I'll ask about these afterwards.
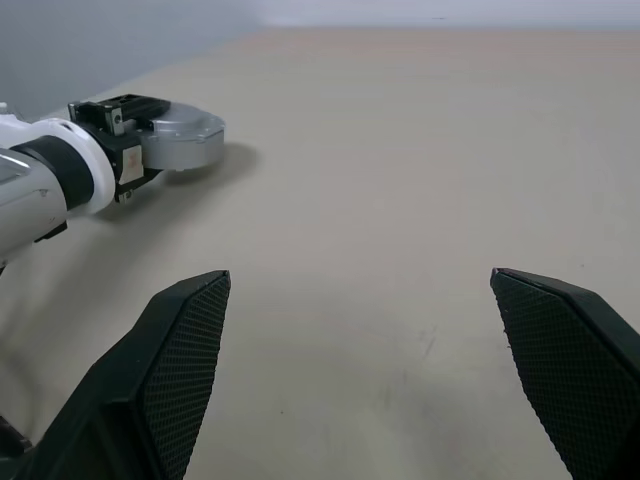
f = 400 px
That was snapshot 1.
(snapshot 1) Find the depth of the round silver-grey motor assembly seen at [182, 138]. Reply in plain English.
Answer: Depth: 0.282 meters.
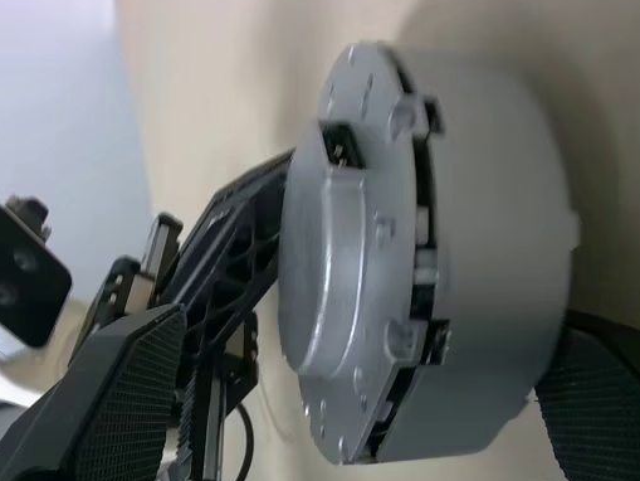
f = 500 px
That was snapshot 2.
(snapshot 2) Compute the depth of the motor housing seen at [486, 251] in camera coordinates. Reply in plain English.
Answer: Around 0.074 meters.
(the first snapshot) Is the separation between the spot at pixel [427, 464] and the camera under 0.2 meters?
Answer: yes
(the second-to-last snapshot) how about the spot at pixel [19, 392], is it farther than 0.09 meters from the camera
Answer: yes
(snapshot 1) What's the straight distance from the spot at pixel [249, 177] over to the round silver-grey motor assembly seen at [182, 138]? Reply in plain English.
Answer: That's roughly 0.070 meters.
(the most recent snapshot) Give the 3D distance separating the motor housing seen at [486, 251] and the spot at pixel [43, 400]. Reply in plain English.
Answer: Around 0.065 meters.
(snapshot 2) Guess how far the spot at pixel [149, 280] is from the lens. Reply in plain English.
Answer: Maybe 0.159 meters.
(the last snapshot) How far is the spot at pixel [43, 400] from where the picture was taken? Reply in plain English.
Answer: I'd say 0.064 meters.
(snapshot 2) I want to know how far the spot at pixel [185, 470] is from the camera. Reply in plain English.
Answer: About 0.135 meters.
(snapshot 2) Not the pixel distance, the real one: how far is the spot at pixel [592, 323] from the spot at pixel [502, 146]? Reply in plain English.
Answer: 0.031 meters or so.
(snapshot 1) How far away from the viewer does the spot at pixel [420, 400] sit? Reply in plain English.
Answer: Close to 0.167 meters.
